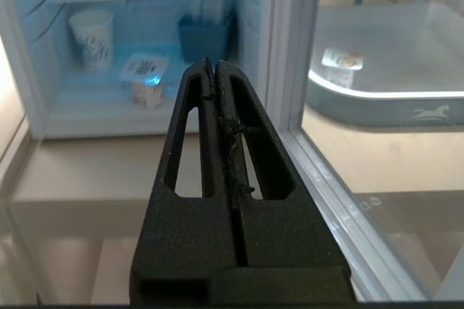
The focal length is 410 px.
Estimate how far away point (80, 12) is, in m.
0.681
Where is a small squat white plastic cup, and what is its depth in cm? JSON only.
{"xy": [90, 21], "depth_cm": 66.7}
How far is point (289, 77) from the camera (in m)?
0.472
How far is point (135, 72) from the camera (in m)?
0.590
